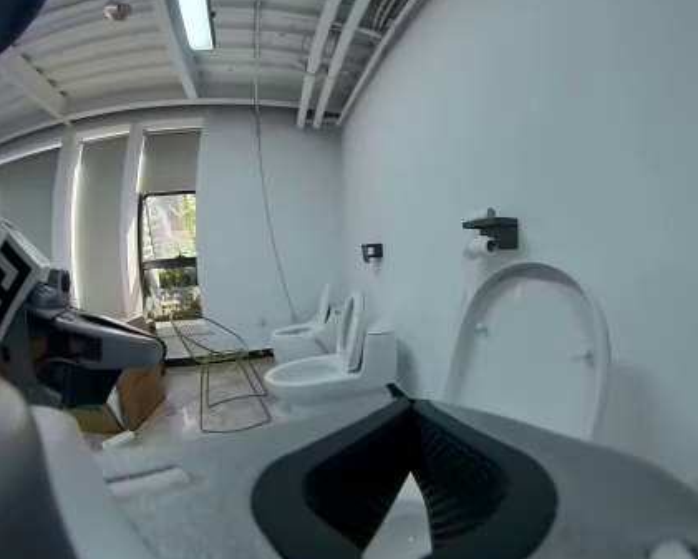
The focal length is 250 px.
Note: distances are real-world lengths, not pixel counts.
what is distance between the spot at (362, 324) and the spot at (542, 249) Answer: Approximately 913 mm.
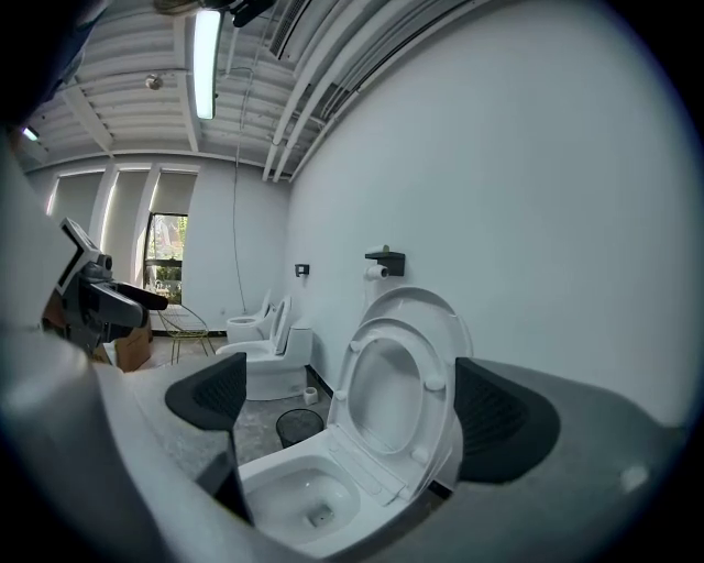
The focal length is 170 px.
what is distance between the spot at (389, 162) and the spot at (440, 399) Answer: Approximately 1000 mm.
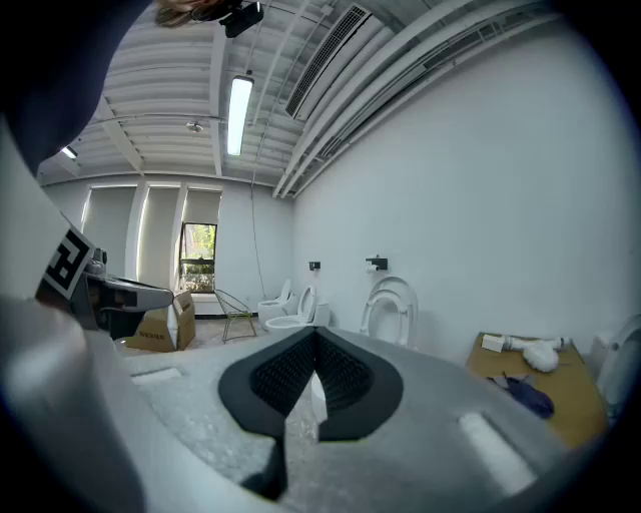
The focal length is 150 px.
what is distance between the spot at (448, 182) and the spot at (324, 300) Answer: Approximately 1600 mm.
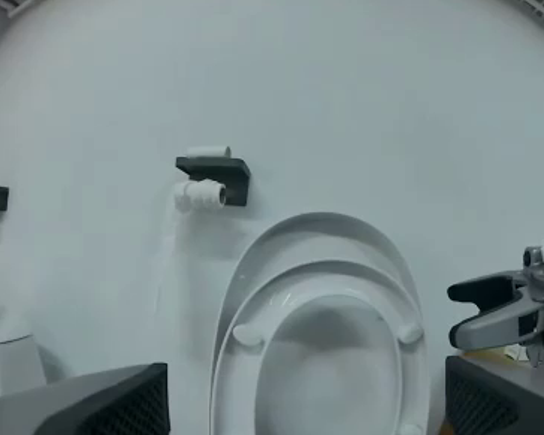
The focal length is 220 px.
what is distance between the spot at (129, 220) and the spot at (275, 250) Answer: Approximately 494 mm.
